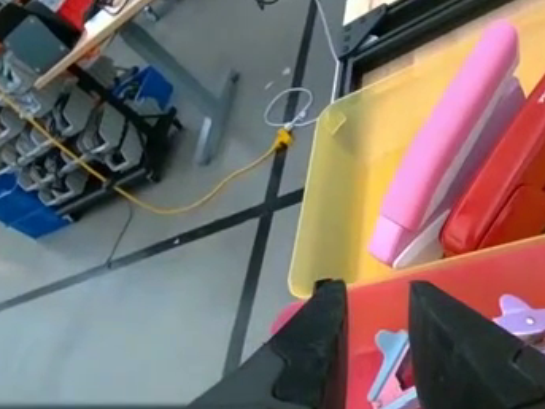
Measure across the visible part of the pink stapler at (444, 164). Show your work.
Actual size ≈ 17.0 cm
Endpoints: (391, 265), (515, 32)
Apparent size = √((515 − 391)² + (265 − 32)²) = 264 px
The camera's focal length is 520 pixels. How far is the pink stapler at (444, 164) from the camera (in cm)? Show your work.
Distance = focal length × actual size ÷ apparent size = 520 × 17.0 ÷ 264 = 33.5 cm
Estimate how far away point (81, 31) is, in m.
2.212
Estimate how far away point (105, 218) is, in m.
2.991
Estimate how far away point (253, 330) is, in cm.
174.3
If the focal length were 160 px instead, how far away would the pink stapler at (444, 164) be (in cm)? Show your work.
Distance = focal length × actual size ÷ apparent size = 160 × 17.0 ÷ 264 = 10.3 cm
